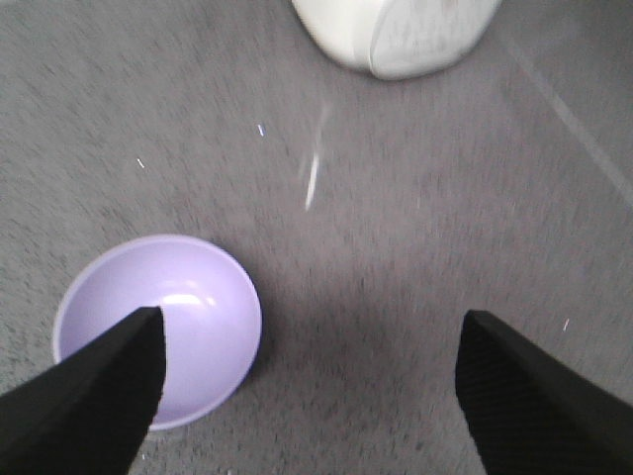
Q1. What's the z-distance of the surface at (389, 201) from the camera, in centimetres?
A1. Depth: 51.9 cm.

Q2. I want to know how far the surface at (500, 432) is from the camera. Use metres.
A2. Estimated at 0.098 m.

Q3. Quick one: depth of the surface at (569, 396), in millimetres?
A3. 82 mm.

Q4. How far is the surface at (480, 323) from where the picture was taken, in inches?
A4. 4.3 in from the camera.

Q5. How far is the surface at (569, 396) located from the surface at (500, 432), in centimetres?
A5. Around 2.2 cm, point to point.

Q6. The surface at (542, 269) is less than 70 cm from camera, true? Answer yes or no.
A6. yes

